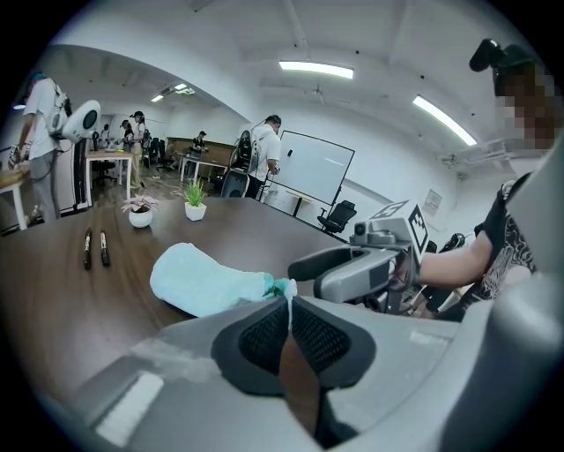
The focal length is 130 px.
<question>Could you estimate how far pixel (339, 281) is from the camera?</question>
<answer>0.106 m</answer>
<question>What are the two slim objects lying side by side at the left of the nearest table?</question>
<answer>Black marker pens</answer>
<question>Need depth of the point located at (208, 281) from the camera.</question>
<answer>0.184 m</answer>
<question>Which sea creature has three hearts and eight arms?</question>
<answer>An octopus has three hearts and eight arms.</answer>
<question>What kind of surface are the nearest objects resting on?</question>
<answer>They are resting on a dark brown tabletop.</answer>
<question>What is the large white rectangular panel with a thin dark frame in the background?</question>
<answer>It is a whiteboard.</answer>
